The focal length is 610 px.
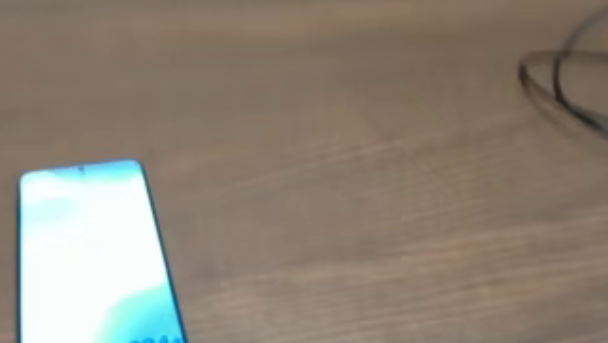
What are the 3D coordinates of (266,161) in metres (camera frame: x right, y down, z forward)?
(-0.026, -0.007, 0.411)

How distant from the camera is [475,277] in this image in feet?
1.15

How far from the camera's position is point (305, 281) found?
331mm

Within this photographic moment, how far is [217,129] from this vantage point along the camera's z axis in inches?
17.12

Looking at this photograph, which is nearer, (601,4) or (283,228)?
(283,228)

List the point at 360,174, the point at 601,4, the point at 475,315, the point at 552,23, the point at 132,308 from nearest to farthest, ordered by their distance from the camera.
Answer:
the point at 132,308 → the point at 475,315 → the point at 360,174 → the point at 552,23 → the point at 601,4

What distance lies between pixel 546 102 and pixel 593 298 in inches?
8.75

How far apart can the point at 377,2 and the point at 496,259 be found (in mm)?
374

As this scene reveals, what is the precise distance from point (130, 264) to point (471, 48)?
410mm

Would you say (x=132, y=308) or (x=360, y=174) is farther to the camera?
(x=360, y=174)

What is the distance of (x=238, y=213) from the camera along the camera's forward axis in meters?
0.37

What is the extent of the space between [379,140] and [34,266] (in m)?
0.25

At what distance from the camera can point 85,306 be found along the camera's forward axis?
0.29 meters

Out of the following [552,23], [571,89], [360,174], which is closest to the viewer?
[360,174]

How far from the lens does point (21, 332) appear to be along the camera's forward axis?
0.900 feet

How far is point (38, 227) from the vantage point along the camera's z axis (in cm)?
32.6

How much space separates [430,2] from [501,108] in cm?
21.2

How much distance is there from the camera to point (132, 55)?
50.5 cm

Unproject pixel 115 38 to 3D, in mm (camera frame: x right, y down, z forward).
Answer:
(-164, -115, 526)

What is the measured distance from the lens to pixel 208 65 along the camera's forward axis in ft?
1.66

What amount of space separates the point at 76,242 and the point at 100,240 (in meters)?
0.01

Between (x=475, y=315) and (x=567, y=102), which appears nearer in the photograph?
(x=475, y=315)

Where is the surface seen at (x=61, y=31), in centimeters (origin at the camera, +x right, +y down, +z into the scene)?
(-21.1, -12.2, 52.4)
